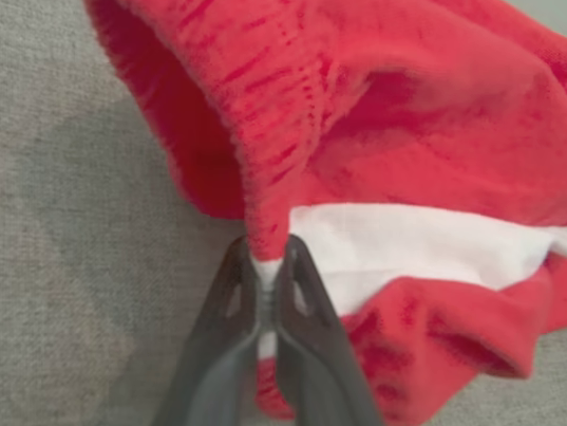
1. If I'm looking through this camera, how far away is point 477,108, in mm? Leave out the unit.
125
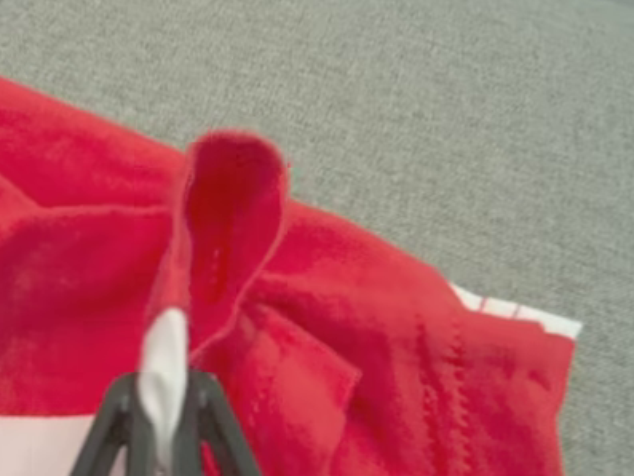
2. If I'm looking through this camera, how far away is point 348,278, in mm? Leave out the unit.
127
